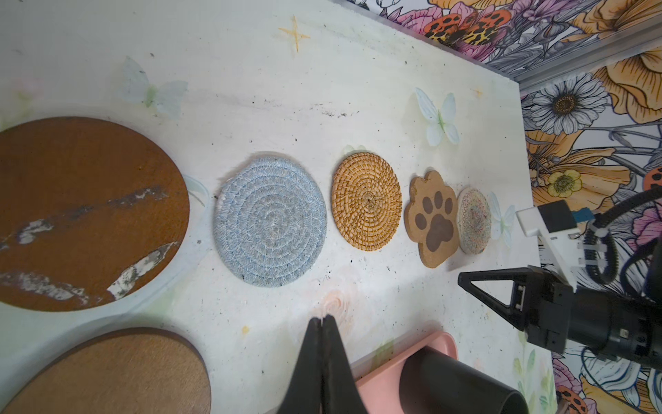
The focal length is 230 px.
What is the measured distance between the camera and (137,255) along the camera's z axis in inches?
6.01

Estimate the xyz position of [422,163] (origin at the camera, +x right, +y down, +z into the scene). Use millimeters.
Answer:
(143, -48, 333)

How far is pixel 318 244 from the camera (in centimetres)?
22.9

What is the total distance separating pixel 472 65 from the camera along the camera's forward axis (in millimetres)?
431

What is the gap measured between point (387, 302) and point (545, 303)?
0.159 m

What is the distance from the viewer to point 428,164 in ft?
1.119

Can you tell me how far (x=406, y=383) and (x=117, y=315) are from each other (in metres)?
0.289

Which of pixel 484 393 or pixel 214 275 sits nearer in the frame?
pixel 214 275

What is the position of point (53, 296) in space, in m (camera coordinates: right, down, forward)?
(-0.154, 0.052, 0.133)

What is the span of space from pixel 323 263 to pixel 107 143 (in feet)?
0.624

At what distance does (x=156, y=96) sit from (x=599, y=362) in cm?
90.7

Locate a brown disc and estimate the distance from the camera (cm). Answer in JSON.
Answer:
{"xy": [82, 211], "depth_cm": 14.2}

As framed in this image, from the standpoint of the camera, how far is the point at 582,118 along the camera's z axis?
509 mm

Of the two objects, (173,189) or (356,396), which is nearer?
(356,396)

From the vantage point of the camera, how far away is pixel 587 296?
9.64 inches

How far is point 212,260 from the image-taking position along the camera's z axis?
0.607ft

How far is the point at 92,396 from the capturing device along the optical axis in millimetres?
140

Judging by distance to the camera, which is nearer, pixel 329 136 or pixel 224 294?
pixel 224 294
